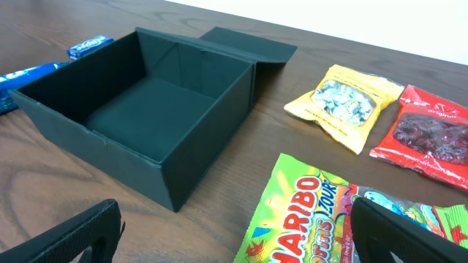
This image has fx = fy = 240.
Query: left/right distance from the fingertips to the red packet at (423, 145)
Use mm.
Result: right: 220
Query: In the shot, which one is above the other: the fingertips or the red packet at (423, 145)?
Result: The red packet at (423, 145).
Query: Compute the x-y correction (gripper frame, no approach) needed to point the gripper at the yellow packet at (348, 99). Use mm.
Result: right: 162, down: 27
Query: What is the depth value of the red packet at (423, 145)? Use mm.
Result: 272
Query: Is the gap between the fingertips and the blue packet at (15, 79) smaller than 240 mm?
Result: Nope.
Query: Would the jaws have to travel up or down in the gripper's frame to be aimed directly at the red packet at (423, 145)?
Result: down
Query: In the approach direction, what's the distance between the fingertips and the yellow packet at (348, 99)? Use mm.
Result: 249
